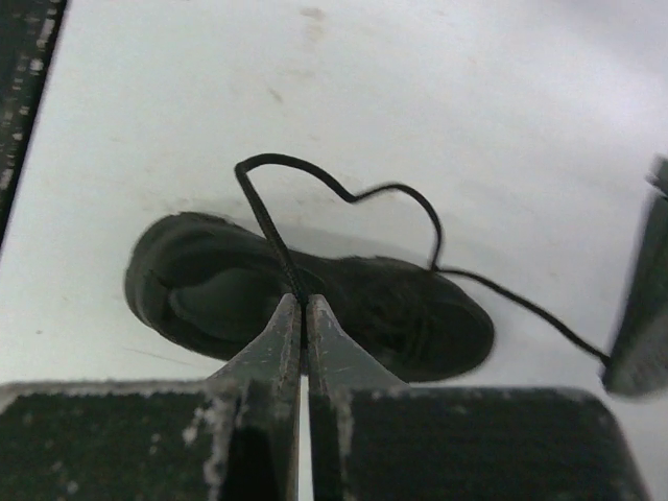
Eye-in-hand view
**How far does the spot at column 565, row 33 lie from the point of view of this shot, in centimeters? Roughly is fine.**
43 centimeters

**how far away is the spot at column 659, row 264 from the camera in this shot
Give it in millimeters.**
173 millimeters

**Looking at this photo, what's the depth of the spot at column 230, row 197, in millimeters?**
339 millimeters

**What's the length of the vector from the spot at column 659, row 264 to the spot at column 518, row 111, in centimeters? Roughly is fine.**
28 centimeters

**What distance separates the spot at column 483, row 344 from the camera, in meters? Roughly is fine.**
0.35 meters

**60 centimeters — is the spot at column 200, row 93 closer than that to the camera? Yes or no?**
yes

